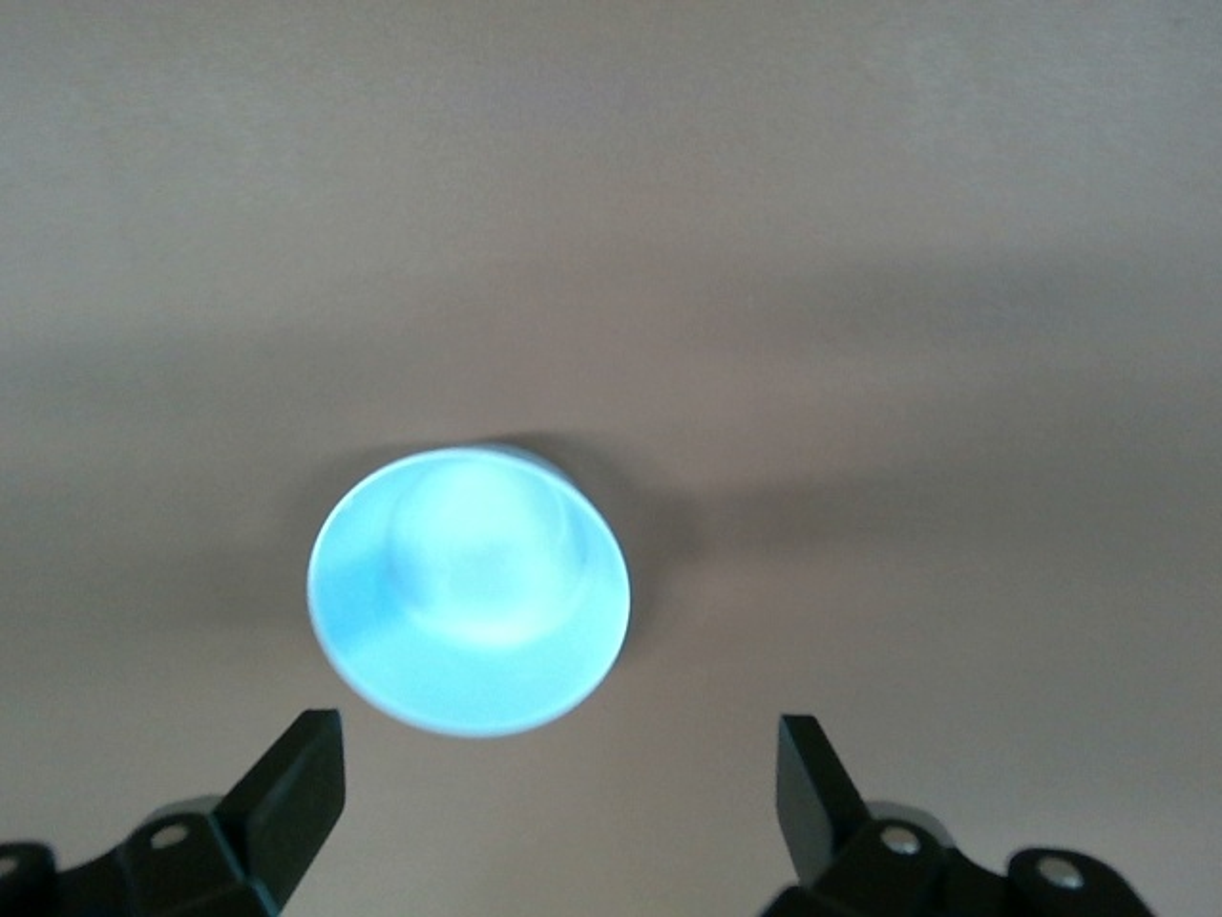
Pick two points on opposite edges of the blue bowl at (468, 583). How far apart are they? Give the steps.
Actual span ≈ 12.0 cm
Opposite edges: (308, 592), (629, 592)
Apparent span = 629 − 308 = 321 px
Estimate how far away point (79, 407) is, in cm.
29.3
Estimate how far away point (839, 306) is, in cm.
29.0
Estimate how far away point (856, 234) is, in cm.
28.1
